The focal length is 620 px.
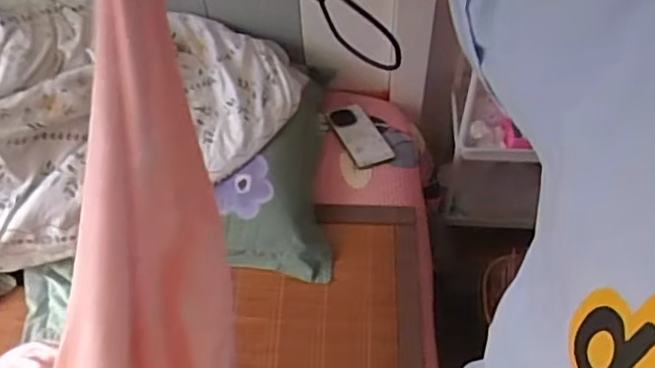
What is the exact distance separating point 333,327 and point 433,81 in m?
0.533

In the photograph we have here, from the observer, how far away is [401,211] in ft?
3.467

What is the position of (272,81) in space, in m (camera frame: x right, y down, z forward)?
(-0.094, -0.177, 1.068)

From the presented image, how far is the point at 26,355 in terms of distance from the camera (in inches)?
35.50

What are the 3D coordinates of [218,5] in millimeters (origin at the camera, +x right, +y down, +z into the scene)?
(-183, -301, 1045)

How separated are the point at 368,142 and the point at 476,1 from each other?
2.243ft

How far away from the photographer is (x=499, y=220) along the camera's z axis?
1.345 meters

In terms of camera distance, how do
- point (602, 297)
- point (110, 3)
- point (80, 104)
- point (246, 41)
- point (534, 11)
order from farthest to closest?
point (246, 41) → point (80, 104) → point (110, 3) → point (534, 11) → point (602, 297)

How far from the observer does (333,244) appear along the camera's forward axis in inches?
40.05

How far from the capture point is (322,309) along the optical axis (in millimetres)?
969

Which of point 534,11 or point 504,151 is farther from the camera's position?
point 504,151

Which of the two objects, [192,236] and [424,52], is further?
[424,52]

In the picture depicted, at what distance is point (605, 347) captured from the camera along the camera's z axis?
0.296 metres

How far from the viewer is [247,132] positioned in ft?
3.342

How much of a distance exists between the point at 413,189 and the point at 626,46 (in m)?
0.739

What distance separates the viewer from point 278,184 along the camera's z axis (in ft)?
3.329

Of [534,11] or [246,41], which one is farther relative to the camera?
[246,41]

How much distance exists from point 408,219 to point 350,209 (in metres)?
0.100

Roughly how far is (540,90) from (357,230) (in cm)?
63.9

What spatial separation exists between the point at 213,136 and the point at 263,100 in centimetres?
10.5

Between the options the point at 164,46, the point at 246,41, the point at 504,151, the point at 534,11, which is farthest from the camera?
the point at 504,151

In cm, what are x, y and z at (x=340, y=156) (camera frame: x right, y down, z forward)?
(2.3, -4.9, 112.2)

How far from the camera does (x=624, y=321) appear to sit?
0.287 meters
